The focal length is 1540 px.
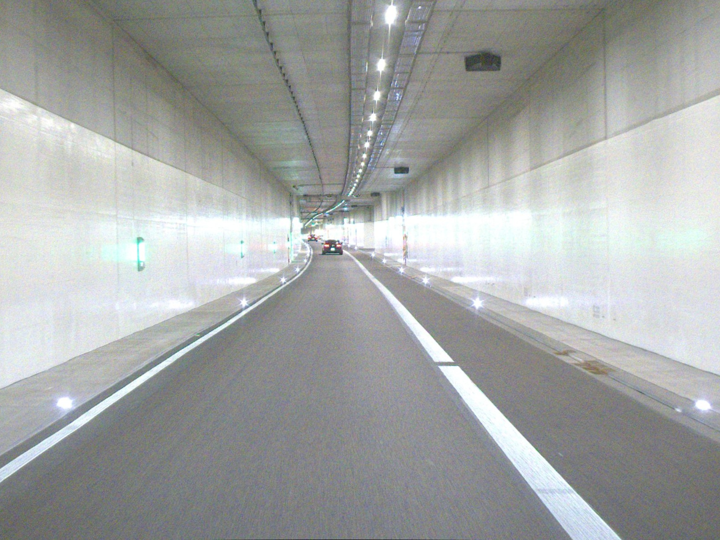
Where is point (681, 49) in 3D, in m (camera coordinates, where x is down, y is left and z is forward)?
(-2.68, -3.95, 18.97)

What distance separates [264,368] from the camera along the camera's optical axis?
61.8ft

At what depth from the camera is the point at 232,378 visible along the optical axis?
17344 mm

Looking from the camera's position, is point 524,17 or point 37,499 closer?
point 37,499

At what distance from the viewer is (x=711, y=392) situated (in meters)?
15.6

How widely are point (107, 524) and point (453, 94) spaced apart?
28.9 metres

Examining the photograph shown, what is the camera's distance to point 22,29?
16176 millimetres

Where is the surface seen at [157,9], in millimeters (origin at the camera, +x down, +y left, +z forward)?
(-3766, 2947, 22383)

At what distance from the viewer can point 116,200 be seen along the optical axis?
22174mm

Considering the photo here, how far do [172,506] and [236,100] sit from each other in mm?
28588

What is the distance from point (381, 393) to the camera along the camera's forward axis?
51.7ft

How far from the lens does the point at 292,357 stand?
806 inches

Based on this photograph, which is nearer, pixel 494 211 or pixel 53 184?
pixel 53 184

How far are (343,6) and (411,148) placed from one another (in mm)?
35349

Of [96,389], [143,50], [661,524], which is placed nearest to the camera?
[661,524]

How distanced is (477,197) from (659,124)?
32197mm

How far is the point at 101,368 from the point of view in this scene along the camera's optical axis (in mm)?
18024

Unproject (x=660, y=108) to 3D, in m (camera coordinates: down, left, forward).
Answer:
(-2.10, -3.94, 20.32)

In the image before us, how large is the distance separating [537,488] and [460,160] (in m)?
52.4

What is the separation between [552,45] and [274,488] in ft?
62.1

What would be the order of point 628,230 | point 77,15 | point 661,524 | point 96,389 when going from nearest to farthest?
point 661,524 → point 96,389 → point 77,15 → point 628,230

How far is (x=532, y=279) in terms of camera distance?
119 feet

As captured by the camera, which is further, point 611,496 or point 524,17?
point 524,17
